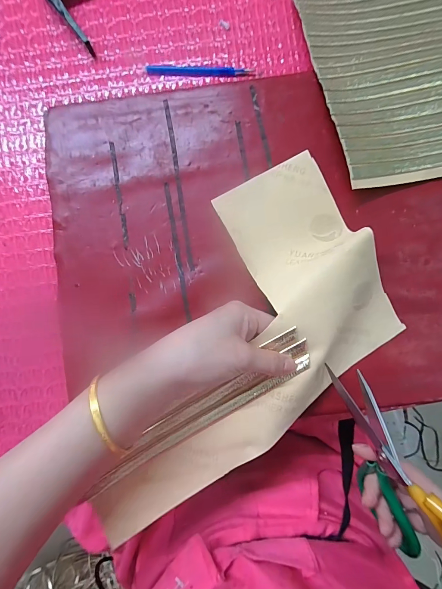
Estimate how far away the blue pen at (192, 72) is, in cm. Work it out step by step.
Edges: (145, 70), (252, 73)
True size across the line of sight: about 10.4 cm
Size in the image = sqrt((252 - 145)^2 + (73 - 70)^2) = 107 px
Focal length: about 290 px
Distance from the camera = focal length * true size / size in the image = 290 * 10.4 / 107 = 28.2 cm
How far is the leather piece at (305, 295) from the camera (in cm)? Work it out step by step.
Edges: (93, 502), (376, 252)
True size across the line of sight: about 30.8 cm
Size in the image = sqrt((376 - 93)^2 + (502 - 252)^2) = 378 px
Distance from the camera = focal length * true size / size in the image = 290 * 30.8 / 378 = 23.6 cm
